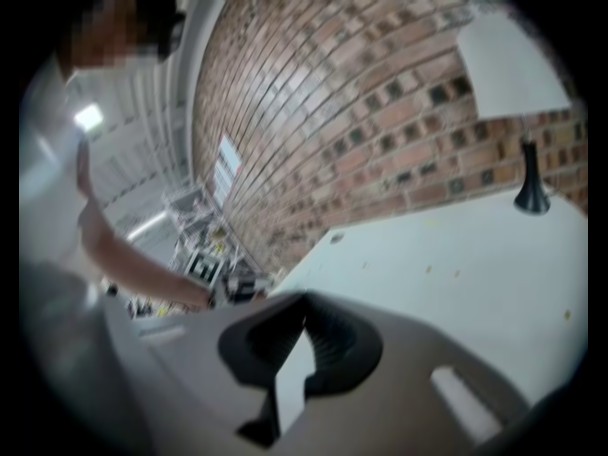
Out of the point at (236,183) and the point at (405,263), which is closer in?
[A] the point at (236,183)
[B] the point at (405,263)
B
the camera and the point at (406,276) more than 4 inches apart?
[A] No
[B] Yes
B
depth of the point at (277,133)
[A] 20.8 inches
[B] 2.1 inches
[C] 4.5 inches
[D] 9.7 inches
A
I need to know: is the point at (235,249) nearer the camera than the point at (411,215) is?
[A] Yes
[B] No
B
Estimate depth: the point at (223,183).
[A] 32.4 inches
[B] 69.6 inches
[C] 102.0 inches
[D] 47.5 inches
D
